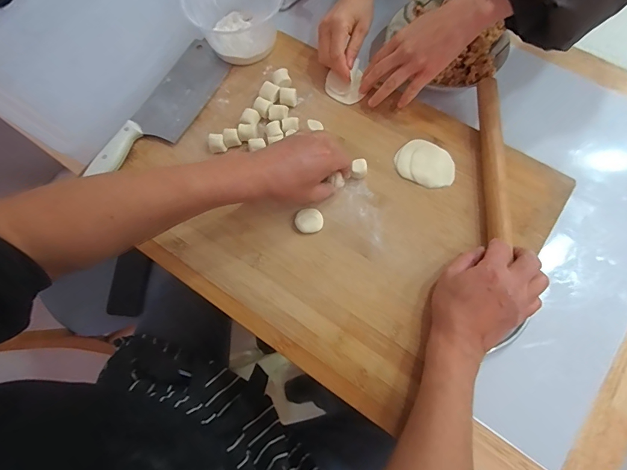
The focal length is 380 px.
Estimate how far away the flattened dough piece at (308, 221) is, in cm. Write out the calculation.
Opposite edges: (293, 221), (324, 221)
Actual size ~ 3.9 cm
Apparent size = 324 - 293 = 31 px
Depth = focal length * actual size / apparent size = 380 * 3.9 / 31 = 47.8 cm
